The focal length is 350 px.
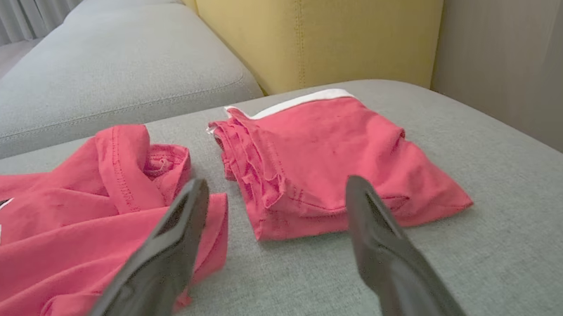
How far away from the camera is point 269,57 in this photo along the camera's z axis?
66.2 cm

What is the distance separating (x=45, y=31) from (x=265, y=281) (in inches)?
147.26

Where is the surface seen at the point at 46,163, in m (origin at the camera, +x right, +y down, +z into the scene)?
(-0.238, 0.006, 0.342)

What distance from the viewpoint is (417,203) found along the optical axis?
22.4cm

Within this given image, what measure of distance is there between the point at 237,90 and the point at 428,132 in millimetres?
385

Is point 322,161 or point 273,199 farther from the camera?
point 322,161

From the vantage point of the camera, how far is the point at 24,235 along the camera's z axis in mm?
199

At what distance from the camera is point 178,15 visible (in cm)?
111.5

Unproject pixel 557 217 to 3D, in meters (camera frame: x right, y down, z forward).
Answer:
(0.193, 0.042, 0.243)

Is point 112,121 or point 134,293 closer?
point 134,293

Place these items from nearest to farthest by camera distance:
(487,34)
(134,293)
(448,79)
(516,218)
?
(134,293)
(516,218)
(487,34)
(448,79)

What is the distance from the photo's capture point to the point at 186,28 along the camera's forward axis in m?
0.931

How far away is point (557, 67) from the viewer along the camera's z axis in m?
0.529

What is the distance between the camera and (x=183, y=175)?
0.259 meters

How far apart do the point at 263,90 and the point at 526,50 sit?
456 mm

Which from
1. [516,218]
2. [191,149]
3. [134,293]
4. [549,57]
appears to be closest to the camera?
[134,293]

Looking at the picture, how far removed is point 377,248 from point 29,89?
736mm

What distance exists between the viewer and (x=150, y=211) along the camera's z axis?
20.1cm

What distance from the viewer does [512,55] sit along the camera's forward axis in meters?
0.553

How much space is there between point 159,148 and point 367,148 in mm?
164

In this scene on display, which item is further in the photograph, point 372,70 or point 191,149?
point 372,70

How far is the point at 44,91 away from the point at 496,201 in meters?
0.694

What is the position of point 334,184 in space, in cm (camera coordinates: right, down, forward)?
(3.5, 1.8, 23.2)
